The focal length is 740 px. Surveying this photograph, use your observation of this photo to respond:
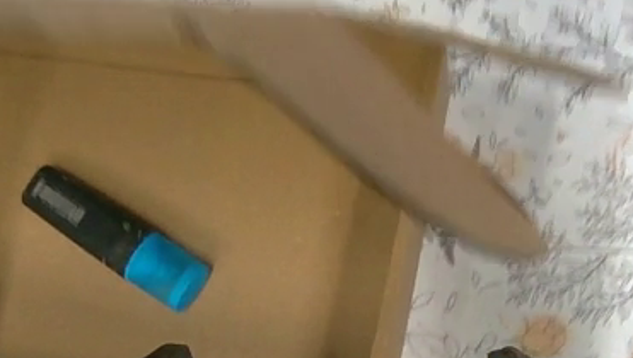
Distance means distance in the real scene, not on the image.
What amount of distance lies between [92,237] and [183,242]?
0.140ft

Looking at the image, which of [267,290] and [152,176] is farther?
[152,176]

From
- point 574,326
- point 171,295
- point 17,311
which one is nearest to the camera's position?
point 574,326

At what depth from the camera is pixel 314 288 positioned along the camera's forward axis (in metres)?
0.343

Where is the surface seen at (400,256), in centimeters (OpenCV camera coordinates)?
(3.3, 3.1, 28.8)

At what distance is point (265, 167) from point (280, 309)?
7.0 centimetres

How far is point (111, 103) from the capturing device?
1.291 feet

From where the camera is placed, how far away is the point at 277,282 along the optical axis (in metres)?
0.348

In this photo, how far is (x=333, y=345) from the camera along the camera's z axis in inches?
13.14

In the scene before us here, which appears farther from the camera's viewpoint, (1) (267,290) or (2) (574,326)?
(1) (267,290)

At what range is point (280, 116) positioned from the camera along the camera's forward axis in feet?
1.217

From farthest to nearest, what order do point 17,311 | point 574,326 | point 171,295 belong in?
point 17,311 > point 171,295 > point 574,326

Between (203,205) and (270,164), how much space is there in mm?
39

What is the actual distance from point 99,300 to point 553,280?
0.217 m

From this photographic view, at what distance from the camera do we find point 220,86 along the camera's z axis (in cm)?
38.3

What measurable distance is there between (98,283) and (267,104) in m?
0.122

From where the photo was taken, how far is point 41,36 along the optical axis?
1.298ft

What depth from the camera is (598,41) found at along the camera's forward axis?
350 millimetres

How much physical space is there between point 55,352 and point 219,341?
0.279 ft

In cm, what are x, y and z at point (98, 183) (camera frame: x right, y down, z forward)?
(-11.1, 0.3, 38.2)

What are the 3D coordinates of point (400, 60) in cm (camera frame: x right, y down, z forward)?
(3.7, -5.2, 33.5)

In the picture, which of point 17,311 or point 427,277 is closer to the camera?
point 427,277

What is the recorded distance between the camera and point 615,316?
313 millimetres
